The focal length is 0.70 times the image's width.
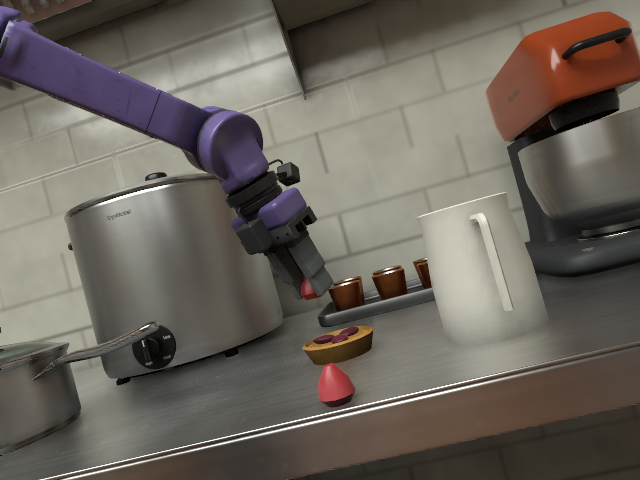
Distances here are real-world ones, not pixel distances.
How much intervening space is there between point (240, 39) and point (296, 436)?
0.98 metres

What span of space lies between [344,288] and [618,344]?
0.47 meters

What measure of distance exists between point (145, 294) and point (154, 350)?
0.09 metres

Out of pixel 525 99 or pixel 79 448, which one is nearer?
pixel 79 448

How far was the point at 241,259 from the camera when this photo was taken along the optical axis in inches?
30.54

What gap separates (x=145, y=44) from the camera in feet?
3.66

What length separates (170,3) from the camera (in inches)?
43.62

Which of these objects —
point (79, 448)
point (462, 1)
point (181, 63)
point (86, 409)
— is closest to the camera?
point (79, 448)

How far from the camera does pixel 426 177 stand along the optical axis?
3.381 feet

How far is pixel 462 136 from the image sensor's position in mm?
1020

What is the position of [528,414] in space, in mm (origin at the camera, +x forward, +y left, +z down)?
(334, -154, 129)

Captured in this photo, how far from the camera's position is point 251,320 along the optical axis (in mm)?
761

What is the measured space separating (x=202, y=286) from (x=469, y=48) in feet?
2.57

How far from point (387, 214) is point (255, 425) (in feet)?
2.41

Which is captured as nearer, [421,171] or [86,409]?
[86,409]

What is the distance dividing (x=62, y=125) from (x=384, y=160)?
81.1 centimetres

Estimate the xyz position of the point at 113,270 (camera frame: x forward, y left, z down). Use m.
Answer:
(0.720, 0.328, 0.048)

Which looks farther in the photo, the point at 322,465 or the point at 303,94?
the point at 303,94

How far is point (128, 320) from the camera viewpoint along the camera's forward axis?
0.72m

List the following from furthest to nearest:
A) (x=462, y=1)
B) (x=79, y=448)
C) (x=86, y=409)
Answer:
1. (x=462, y=1)
2. (x=86, y=409)
3. (x=79, y=448)

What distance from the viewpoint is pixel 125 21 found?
112.3 centimetres

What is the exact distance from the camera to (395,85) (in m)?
1.04

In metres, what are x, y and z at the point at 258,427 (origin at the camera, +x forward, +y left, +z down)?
(0.364, 0.049, 0.150)
